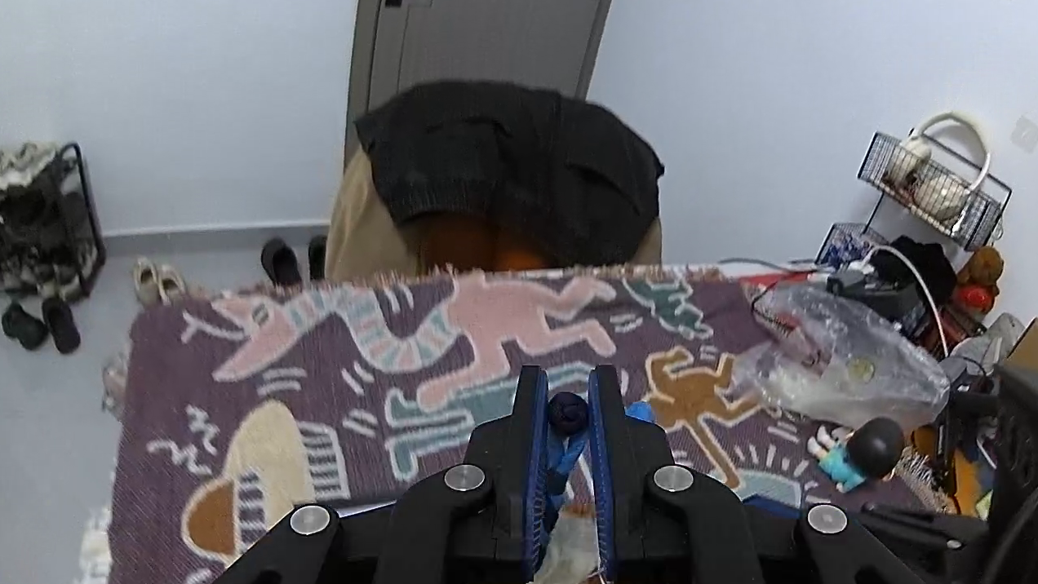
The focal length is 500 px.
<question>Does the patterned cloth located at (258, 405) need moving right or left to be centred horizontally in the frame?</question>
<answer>Right.</answer>
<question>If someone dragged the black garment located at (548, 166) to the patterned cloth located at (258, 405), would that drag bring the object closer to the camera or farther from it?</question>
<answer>Closer.</answer>
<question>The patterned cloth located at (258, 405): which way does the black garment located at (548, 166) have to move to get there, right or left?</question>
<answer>Left.</answer>
